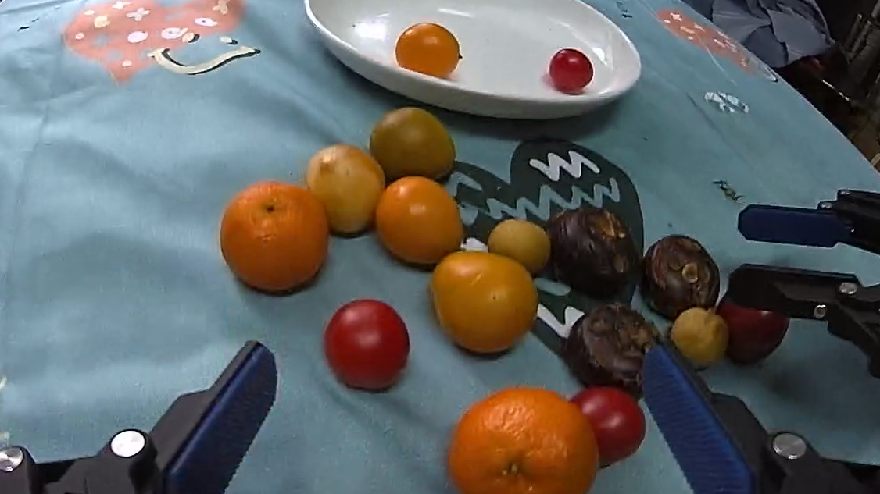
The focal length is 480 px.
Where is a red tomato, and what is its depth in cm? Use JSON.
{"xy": [368, 337], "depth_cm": 15.2}
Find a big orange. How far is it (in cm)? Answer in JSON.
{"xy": [524, 457], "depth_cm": 11.9}
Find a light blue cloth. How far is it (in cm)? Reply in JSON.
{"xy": [94, 284], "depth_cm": 15.8}
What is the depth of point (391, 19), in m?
0.362
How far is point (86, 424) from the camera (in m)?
0.120
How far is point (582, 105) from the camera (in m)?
0.270
